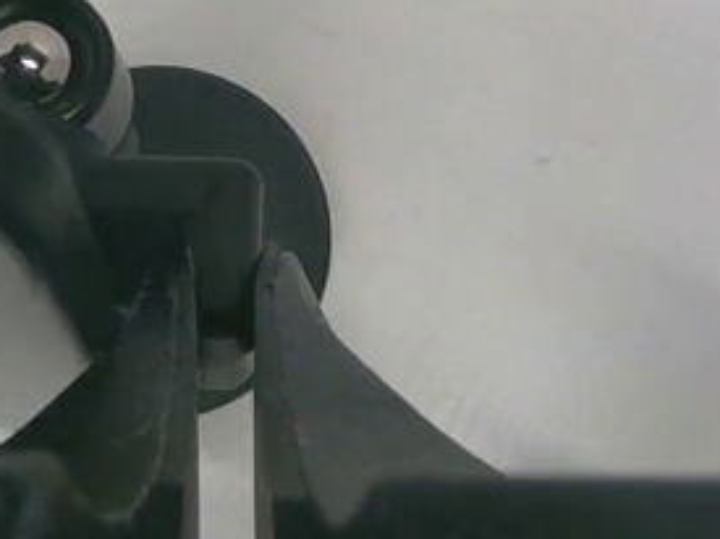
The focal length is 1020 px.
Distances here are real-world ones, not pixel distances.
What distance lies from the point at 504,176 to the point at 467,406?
74 millimetres

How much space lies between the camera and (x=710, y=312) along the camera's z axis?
0.334 metres

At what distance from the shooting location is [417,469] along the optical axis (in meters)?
0.076

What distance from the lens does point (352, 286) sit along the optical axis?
0.329 metres

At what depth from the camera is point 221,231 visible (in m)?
0.143

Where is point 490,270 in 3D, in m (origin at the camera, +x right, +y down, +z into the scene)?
(0.041, 0.000, 0.332)

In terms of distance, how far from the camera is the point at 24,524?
38 mm

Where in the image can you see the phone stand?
(276, 171)

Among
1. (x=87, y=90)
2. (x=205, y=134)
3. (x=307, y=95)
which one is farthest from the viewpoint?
(x=307, y=95)

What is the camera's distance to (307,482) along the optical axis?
0.241 feet

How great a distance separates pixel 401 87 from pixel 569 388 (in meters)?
0.109

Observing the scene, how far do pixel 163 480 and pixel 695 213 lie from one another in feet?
0.958

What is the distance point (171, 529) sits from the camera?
0.067m

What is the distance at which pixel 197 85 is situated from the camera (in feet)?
1.064

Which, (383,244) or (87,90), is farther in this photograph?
(383,244)

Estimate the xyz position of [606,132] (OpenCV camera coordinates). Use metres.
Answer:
(0.080, -0.046, 0.342)

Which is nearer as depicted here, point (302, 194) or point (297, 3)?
point (302, 194)
